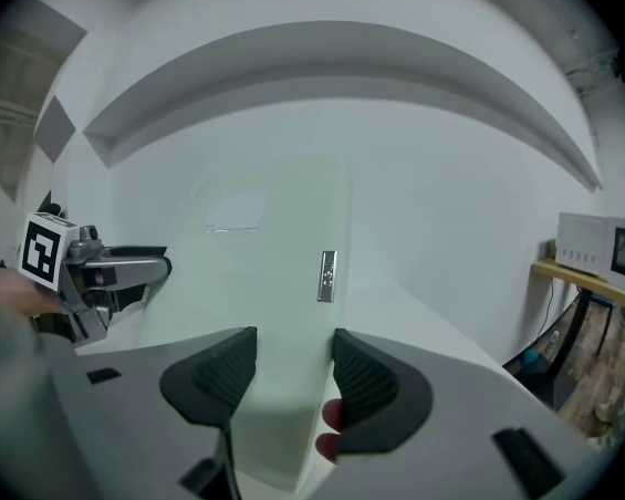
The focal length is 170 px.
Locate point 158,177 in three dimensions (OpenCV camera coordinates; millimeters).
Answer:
(-513, -246, 405)

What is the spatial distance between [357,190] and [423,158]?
0.241 m

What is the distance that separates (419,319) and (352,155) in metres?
0.430

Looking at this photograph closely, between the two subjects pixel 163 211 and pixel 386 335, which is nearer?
pixel 386 335

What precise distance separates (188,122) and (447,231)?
90.6 cm

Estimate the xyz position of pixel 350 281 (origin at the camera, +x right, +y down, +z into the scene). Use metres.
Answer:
(0.108, 0.090, 0.470)

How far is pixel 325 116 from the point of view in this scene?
39.7cm

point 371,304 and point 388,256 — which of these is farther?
point 388,256

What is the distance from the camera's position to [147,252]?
0.587 ft

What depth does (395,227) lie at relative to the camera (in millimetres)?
450

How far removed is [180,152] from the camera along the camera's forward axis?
1.299 ft

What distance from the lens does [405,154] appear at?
0.418 meters

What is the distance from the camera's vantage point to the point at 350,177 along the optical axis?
426mm

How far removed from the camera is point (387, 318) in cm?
32.5

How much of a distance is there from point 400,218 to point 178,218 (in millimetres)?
672

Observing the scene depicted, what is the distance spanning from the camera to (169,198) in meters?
0.418

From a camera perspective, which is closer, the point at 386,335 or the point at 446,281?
the point at 386,335

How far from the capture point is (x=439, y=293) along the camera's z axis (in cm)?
48.6

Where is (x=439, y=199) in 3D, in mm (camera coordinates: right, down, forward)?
(393, -152, 440)

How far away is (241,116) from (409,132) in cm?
50.4

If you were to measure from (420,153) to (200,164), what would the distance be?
0.663 metres
